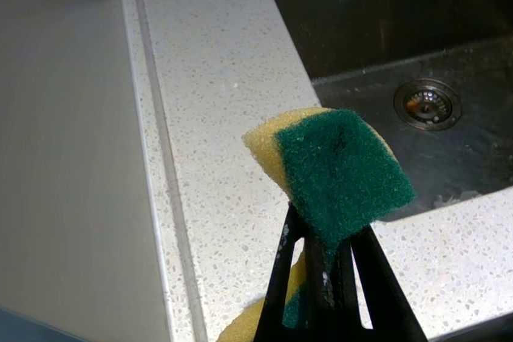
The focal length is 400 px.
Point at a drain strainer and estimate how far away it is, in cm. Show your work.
Location: (427, 103)
Edge pixels: (394, 104), (460, 104)
Apparent size = 460 − 394 = 66 px
Real size ≈ 11.2 cm
Distance = focal length × real size / apparent size = 400 × 11.2 / 66 = 67.9 cm
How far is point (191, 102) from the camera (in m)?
0.385
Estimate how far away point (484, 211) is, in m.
0.331
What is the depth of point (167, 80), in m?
0.397
